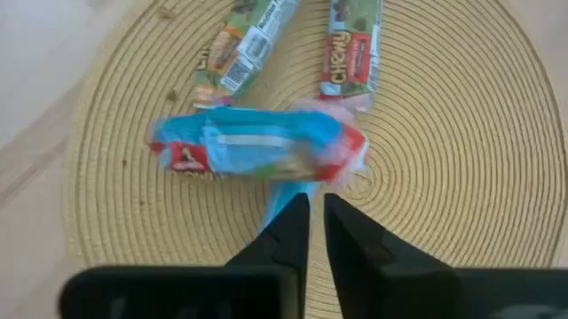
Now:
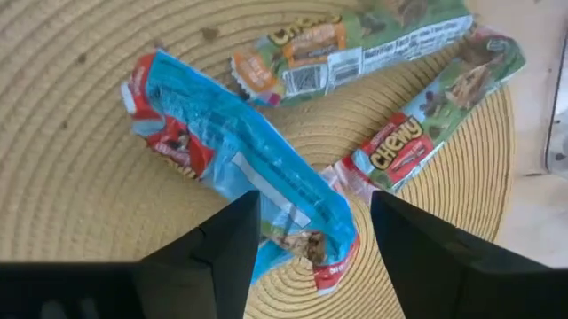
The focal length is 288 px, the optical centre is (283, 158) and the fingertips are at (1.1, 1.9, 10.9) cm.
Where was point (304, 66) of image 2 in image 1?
[230, 66]
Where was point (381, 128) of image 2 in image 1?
[325, 57]
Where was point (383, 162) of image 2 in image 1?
[341, 76]
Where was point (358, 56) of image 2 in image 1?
[256, 31]
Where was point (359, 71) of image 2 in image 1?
[267, 38]
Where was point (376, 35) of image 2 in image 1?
[256, 10]
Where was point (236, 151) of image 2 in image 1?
[217, 134]
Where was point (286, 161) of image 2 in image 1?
[245, 115]
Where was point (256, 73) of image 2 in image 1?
[204, 93]
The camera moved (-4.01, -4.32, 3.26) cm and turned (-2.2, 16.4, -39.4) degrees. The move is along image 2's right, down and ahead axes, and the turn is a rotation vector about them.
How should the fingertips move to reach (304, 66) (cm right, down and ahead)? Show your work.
In image 1: (230, 66)
Lens distortion: small
With the camera's turn undone = (230, 66) rotated by (2.2, -16.4, 39.4) degrees = (227, 6)
Parallax in x = 227 − 304 = -77 px
Pixels from centre = 227 − 283 = -56 px
Depth = (focal length × move right − pixels from centre × move ahead) / parallax = (288 × (-4.01) − (-56) × 3.26) / (-77) = (-1154.88 − (-182.56)) / (-77) = -972.32 / (-77) = 12.6 cm
Right of the camera = (x − centre x) × depth / focal length = (304 − 283) × 12.6 / 288 = 0.9 cm
Down from the camera = (y − centre y) × depth / focal length = (66 − 158) × 12.6 / 288 = -4.0 cm
From the fingertips = (right, down, depth) − fingertips = (0.9, -4.0, 12.6) − (1.1, 1.9, 10.9) = (-0.2, -5.9, 1.7) cm
Between the fingers? no
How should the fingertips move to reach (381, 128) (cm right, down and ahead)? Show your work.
In image 1: (325, 57)
Lens distortion: small
With the camera's turn undone = (325, 57) rotated by (2.2, -16.4, 39.4) degrees = (306, 71)
Parallax in x = 306 − 381 = -75 px
Pixels from centre = 306 − 283 = 23 px
Depth = (focal length × move right − pixels from centre × move ahead) / parallax = (288 × (-4.01) − 23 × 3.26) / (-75) = (-1154.88 − 74.98) / (-75) = -1229.86 / (-75) = 16.4 cm
Right of the camera = (x − centre x) × depth / focal length = (381 − 283) × 16.4 / 288 = 5.6 cm
Down from the camera = (y − centre y) × depth / focal length = (128 − 158) × 16.4 / 288 = -1.7 cm
From the fingertips = (right, down, depth) − fingertips = (5.6, -1.7, 16.4) − (1.1, 1.9, 10.9) = (4.5, -3.6, 5.5) cm
Between the fingers? no
